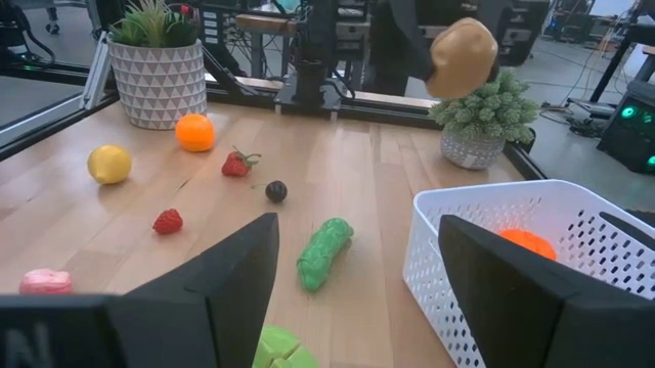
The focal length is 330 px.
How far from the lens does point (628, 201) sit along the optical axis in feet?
7.18

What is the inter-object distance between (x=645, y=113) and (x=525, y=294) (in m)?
3.62

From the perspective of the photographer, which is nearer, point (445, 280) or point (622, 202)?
point (445, 280)

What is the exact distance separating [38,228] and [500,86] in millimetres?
579

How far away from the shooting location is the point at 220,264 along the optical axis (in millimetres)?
71

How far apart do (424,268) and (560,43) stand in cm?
574.3

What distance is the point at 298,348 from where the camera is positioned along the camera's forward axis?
0.21 meters

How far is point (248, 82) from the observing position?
73.3 centimetres

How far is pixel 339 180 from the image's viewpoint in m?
0.45

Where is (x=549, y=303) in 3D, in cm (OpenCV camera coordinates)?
(4.1, 2.2, 6.1)

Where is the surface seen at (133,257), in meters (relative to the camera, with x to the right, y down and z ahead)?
(-0.176, 0.069, 0.302)

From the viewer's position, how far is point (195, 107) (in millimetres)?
544

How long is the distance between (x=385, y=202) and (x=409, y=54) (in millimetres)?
208

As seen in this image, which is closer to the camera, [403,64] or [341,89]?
[403,64]

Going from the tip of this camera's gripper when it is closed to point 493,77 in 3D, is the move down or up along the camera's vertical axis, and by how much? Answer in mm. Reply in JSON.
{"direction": "up", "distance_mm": 93}

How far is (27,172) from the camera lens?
0.39m

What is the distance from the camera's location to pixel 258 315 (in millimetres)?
87

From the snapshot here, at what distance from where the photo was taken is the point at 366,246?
349 mm

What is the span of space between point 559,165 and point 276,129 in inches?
108.33

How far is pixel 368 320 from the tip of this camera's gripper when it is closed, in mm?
192

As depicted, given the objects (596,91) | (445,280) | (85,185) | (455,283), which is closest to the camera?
(455,283)

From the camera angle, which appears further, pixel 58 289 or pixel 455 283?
pixel 58 289

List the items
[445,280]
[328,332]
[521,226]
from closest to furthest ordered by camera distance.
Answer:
[445,280] < [328,332] < [521,226]

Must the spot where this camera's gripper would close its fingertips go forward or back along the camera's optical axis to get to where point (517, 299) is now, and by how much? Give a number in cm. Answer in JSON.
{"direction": "back", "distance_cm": 4.0}

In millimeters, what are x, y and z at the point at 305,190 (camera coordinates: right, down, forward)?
(-26, 11, 424)

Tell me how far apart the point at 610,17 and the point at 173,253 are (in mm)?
5233

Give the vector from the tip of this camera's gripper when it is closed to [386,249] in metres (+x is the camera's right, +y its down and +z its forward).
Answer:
(0.052, 0.052, 0.238)
